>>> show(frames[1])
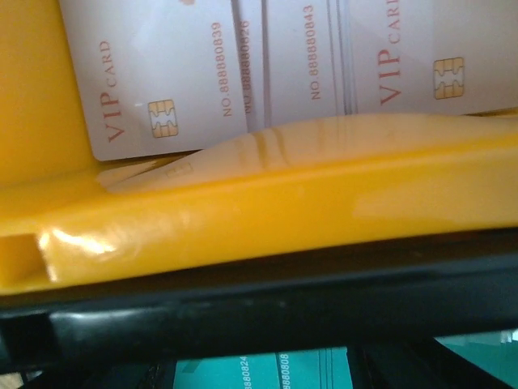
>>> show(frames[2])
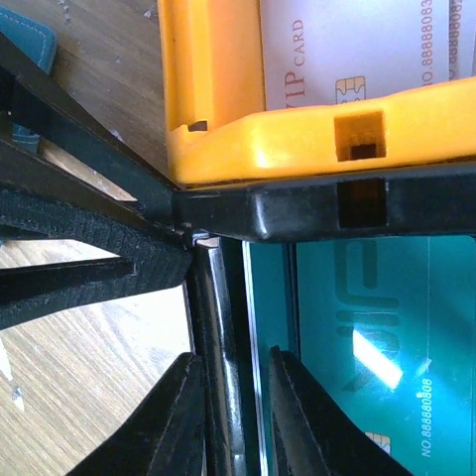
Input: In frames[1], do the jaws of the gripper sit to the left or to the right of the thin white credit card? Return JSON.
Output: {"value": "right"}
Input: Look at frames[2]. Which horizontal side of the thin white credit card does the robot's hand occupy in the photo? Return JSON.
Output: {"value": "left"}
